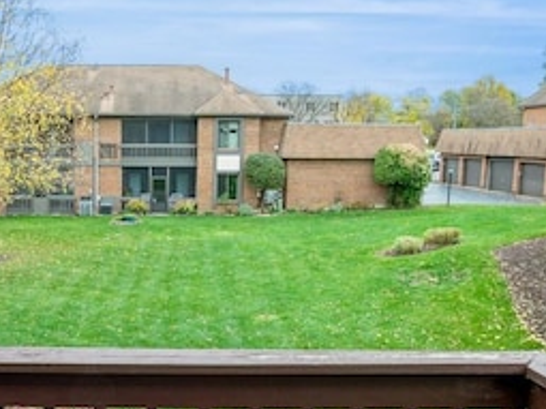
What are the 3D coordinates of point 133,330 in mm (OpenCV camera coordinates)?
(-2059, 1855, 8711)

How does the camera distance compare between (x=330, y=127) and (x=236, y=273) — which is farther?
(x=330, y=127)

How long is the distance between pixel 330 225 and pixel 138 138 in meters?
9.79

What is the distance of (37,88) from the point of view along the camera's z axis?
14185 millimetres

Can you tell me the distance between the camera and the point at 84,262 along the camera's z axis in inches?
536

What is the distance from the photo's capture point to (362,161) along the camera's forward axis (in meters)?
26.4

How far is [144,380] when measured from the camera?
5.79ft

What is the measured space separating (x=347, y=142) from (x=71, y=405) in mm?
25089

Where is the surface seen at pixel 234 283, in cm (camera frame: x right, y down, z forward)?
(-81, 153, 1189)

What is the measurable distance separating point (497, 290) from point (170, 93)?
19.4 meters

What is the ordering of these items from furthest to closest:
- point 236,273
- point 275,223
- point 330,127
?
point 330,127 > point 275,223 > point 236,273

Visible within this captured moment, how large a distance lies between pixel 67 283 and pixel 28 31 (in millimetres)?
6690

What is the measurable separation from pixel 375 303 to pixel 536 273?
240 cm

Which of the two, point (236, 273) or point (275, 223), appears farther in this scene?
point (275, 223)

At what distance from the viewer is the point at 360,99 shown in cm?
5737

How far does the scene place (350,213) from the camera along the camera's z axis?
25.0m

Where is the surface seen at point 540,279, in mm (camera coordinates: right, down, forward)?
(3788, 1136, 10178)

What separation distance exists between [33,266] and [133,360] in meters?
12.3

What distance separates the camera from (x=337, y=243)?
54.0 feet

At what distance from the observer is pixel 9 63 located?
44.9 ft

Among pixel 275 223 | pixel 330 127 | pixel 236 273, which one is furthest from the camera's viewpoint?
pixel 330 127

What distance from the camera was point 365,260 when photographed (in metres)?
13.8
